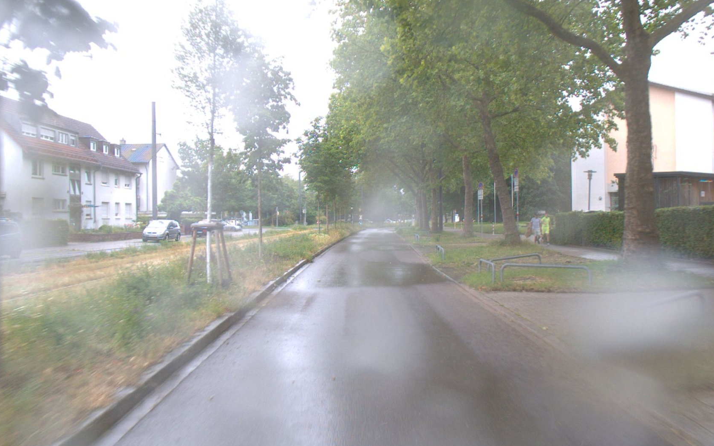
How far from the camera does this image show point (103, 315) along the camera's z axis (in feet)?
30.1

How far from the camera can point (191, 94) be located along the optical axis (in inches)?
505

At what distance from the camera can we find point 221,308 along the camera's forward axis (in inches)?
393

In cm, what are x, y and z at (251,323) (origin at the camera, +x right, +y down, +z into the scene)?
(-153, 140, 1001)

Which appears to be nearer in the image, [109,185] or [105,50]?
[105,50]

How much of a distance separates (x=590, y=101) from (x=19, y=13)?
24.5 m

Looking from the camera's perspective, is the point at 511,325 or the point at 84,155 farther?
the point at 84,155

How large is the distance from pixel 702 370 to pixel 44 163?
53.6m

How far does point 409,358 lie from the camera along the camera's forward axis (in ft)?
25.0

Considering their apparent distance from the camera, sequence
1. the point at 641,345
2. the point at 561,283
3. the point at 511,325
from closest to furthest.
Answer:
the point at 641,345 → the point at 511,325 → the point at 561,283

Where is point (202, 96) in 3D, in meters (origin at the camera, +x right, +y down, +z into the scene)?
(-3.07, -2.41, 13.71)

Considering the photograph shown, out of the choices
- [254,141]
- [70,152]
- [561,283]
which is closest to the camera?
[561,283]

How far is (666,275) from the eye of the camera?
547 inches

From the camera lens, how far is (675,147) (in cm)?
6931

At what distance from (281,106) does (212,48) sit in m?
7.42

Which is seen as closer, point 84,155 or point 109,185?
point 84,155

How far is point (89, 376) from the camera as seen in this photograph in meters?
6.04

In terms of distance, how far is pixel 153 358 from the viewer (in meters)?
6.76

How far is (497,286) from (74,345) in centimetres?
960

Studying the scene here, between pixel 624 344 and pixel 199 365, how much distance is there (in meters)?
4.50

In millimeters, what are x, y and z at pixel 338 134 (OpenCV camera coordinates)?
(-1487, -6823, 55638)

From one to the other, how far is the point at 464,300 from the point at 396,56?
20.1 feet

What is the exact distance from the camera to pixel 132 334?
7673mm
